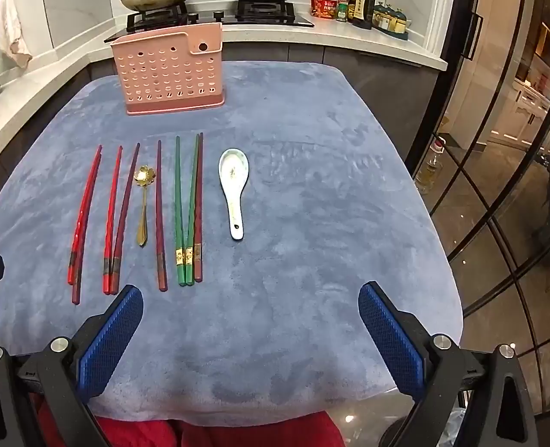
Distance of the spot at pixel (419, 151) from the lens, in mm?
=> 1138 millimetres.
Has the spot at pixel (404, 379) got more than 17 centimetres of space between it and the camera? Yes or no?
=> No.
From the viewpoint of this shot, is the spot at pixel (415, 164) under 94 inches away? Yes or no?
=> Yes.
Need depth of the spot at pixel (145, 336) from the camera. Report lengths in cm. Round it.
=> 20 centimetres.
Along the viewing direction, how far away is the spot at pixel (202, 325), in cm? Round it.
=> 21 centimetres.
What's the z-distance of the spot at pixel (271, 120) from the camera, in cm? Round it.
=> 41 centimetres.
